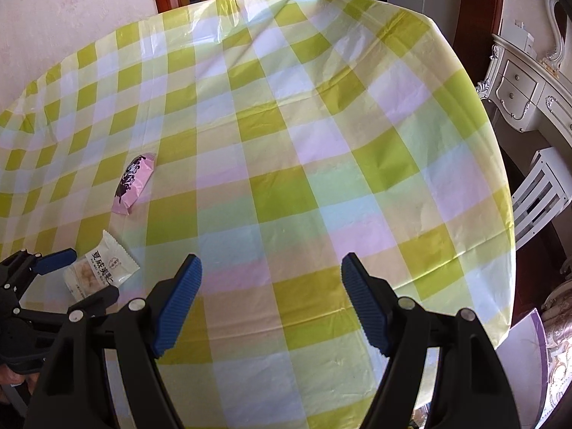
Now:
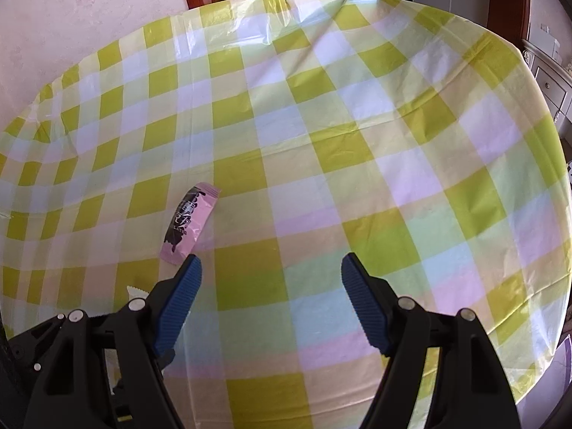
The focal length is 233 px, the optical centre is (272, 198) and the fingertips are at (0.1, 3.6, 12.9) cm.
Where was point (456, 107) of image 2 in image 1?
[365, 78]
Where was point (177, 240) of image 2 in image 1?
[122, 193]
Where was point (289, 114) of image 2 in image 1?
[224, 99]
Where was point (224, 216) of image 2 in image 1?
[161, 177]
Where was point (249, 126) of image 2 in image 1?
[192, 110]
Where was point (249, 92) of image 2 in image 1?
[196, 83]
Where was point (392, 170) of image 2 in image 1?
[302, 136]
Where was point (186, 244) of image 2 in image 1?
[130, 197]
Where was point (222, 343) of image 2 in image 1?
[145, 271]
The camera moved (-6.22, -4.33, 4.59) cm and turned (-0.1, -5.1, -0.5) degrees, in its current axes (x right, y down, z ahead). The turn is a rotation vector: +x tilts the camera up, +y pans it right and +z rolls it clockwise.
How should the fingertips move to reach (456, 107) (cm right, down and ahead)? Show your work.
Match in image 1: (365, 78)
Lens distortion: too large to triangulate
Depth by eye ≈ 17.4 cm
Right of the camera ≈ 19.4 cm
Down from the camera ≈ -9.6 cm
From the fingertips = (right, down, depth) - fingertips = (19.4, -9.6, 17.4) - (0.1, 3.6, 12.9) = (19.3, -13.2, 4.5) cm
Would closing now pinch that exact spot? no
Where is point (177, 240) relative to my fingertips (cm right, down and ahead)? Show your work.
Match in image 1: (122, 193)
Lens distortion: too large to triangulate
Depth by eye ≈ 18.3 cm
Right of the camera ≈ -8.0 cm
Down from the camera ≈ 3.5 cm
From the fingertips = (right, down, depth) - fingertips = (-8.0, 3.5, 18.3) - (0.1, 3.6, 12.9) = (-8.1, -0.1, 5.4) cm
Would closing now pinch that exact spot? no
